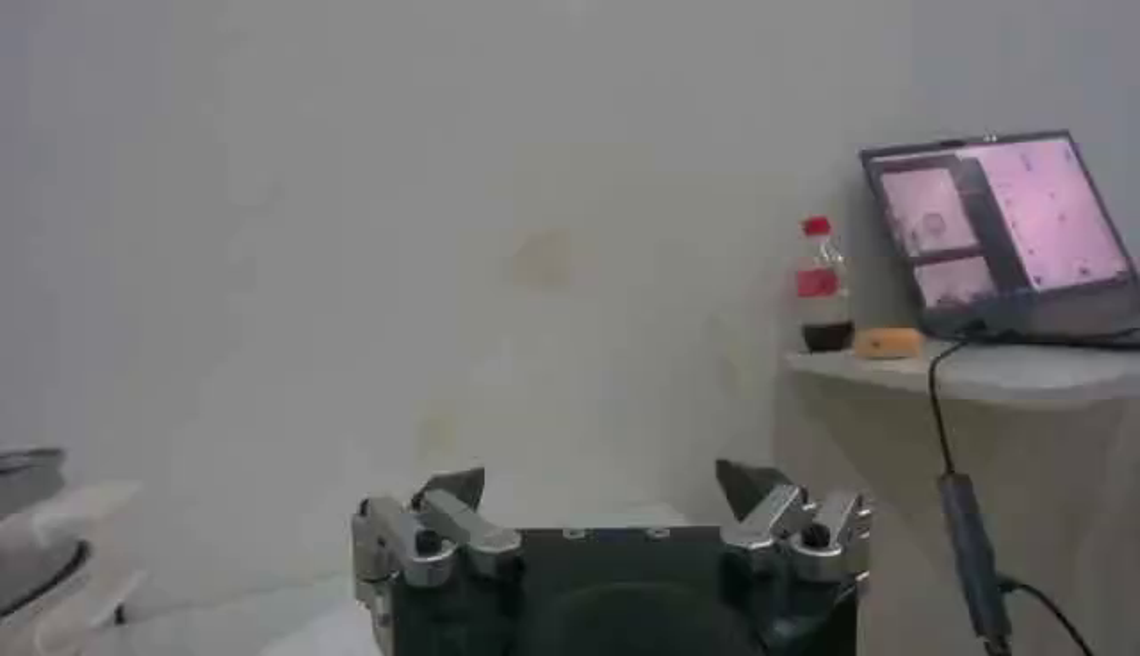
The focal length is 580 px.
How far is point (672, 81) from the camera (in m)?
0.743
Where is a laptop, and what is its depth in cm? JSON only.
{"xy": [1016, 261], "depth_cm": 78.0}
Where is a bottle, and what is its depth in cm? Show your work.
Position in the image: (822, 271)
Edge pixels: (797, 287), (844, 280)
Span in the image = sqrt((844 - 797)**2 + (287 - 280)**2) = 48 px
True span ~ 5.6 cm
Depth = focal length * true span / span in the image = 580 * 5.6 / 48 = 67.7 cm
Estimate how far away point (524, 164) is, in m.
0.706
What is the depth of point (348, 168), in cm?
65.9
